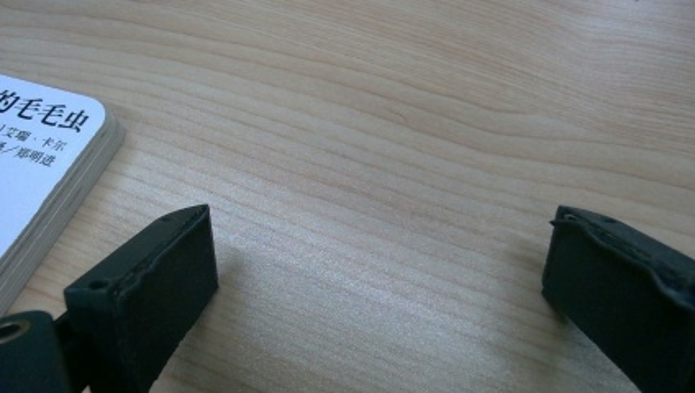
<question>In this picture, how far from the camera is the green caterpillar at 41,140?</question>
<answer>~10.6 cm</answer>
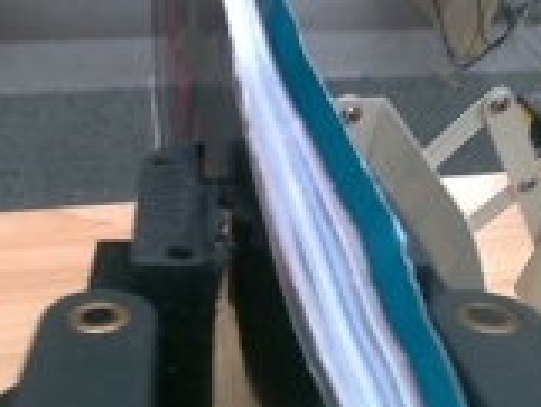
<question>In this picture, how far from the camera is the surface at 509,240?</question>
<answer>~47.5 cm</answer>
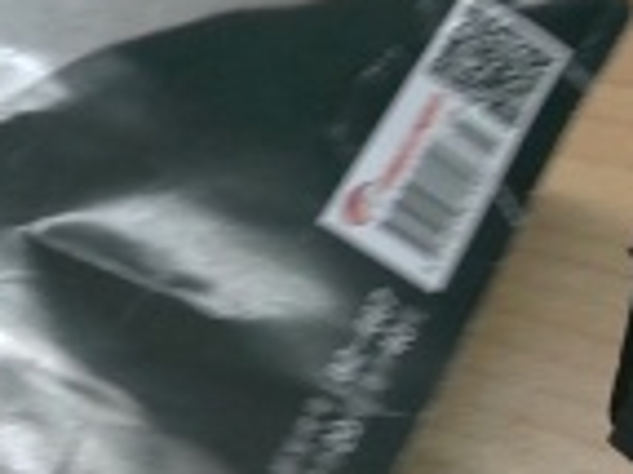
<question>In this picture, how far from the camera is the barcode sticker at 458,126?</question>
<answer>~11.9 cm</answer>
